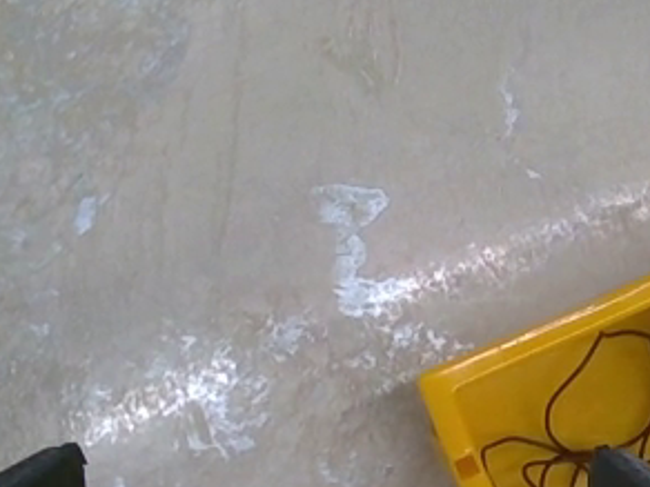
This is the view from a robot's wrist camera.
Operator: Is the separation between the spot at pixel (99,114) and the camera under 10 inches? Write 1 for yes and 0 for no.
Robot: 0
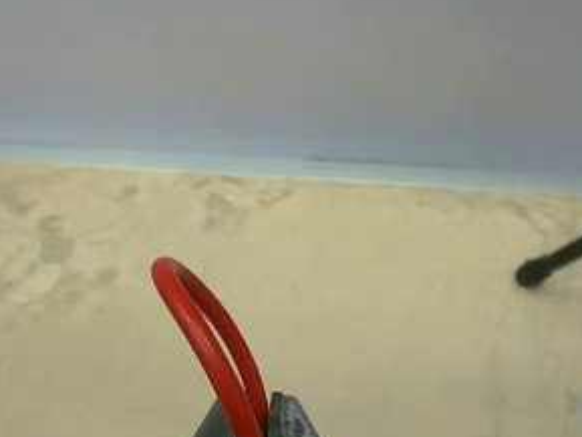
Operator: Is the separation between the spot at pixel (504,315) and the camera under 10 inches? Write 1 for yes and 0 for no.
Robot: 0
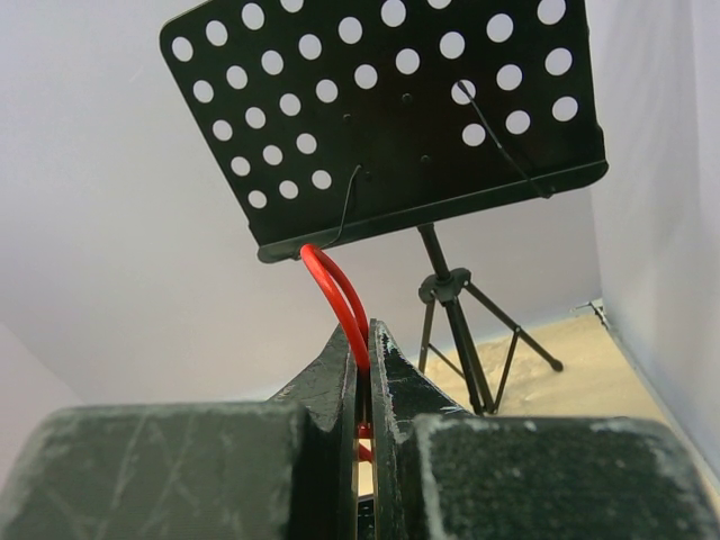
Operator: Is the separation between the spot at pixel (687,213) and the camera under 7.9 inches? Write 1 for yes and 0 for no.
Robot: 0
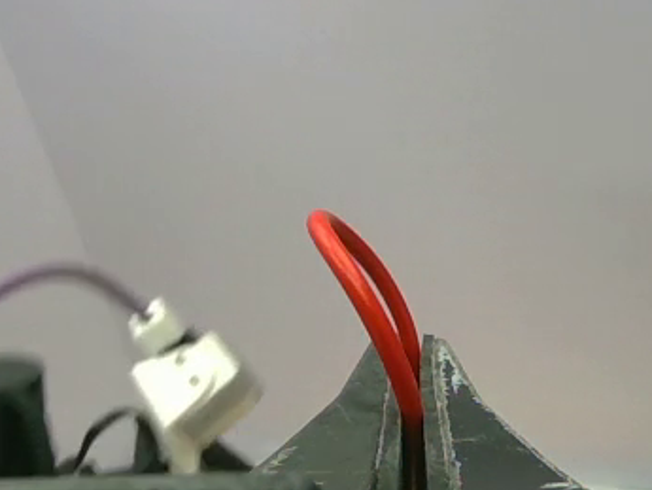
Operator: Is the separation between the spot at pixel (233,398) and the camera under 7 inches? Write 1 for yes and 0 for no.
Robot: 0
